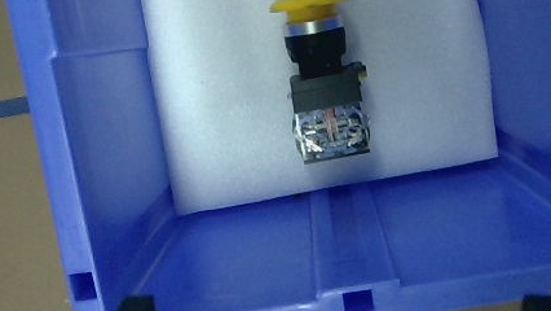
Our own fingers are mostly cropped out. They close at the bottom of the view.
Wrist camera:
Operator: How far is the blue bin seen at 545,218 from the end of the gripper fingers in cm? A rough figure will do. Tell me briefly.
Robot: Close to 12 cm.
